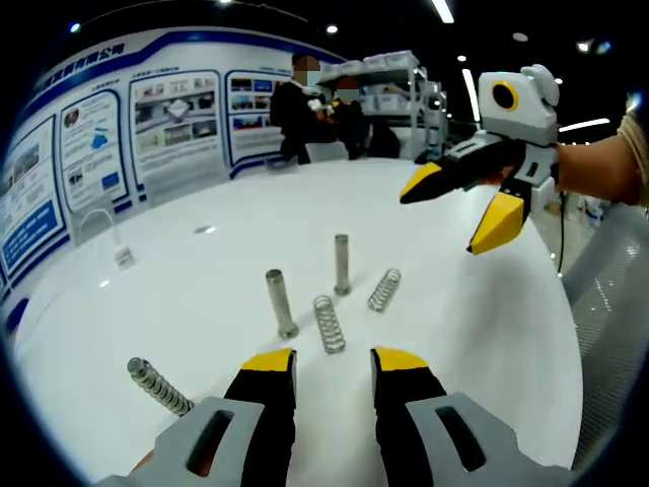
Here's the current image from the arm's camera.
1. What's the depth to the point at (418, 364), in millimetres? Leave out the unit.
79
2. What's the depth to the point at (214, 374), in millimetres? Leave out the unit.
121
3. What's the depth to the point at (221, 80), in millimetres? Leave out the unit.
1473
